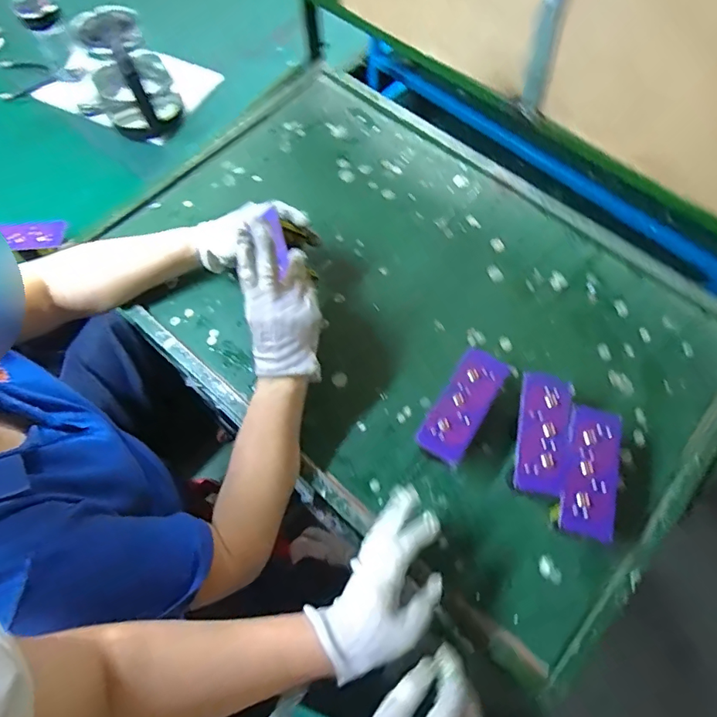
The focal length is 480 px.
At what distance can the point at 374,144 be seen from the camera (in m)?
0.80

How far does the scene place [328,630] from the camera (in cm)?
42.5

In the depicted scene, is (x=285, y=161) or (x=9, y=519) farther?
(x=285, y=161)

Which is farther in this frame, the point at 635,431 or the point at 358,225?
the point at 358,225

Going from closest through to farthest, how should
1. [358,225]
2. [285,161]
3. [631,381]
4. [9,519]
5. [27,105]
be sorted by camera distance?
[9,519], [631,381], [358,225], [285,161], [27,105]

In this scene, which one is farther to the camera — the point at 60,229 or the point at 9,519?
the point at 60,229

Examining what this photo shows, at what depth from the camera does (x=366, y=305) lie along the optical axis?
67.1 cm

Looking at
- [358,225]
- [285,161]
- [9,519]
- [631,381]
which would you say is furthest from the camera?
[285,161]

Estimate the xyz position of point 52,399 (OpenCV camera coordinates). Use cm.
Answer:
(-35.4, 4.9, 56.9)

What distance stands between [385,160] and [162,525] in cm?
61.5

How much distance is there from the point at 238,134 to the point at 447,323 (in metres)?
0.48

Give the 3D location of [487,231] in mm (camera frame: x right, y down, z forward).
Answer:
(192, -187, 705)

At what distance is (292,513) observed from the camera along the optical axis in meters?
1.16

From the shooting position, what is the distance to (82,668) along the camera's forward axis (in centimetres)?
34.0

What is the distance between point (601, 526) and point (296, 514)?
2.710 ft

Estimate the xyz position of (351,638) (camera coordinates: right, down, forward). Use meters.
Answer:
(-0.006, 0.247, 0.411)

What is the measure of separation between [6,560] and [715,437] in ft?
2.40

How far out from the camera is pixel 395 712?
37.8 centimetres

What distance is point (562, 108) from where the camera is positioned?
0.58 meters

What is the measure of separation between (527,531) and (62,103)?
121.3 centimetres

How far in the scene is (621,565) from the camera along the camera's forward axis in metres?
0.50

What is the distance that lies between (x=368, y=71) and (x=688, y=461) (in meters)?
1.01

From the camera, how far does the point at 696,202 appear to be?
1.823ft
